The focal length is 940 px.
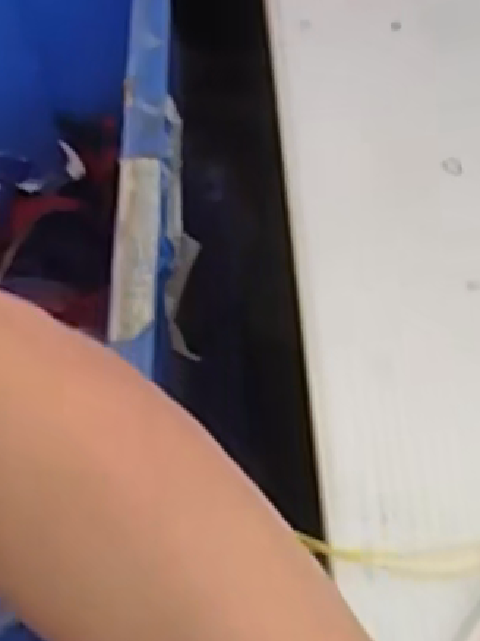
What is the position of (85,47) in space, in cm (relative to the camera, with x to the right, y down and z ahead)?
(-11.1, -20.1, 69.3)

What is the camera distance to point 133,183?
1.424 ft

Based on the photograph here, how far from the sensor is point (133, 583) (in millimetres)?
246

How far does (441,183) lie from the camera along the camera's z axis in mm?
409

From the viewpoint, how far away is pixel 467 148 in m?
0.41

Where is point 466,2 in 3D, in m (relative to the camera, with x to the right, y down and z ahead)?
(0.117, -0.166, 0.466)

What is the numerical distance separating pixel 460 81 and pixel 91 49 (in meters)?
0.35

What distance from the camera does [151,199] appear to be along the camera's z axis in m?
0.43

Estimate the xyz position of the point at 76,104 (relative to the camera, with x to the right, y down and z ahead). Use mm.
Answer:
(-123, -167, 733)

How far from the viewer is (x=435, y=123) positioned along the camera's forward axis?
42.5 cm

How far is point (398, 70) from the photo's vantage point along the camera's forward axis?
443mm

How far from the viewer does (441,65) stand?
1.453 feet

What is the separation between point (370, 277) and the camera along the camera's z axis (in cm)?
40.2
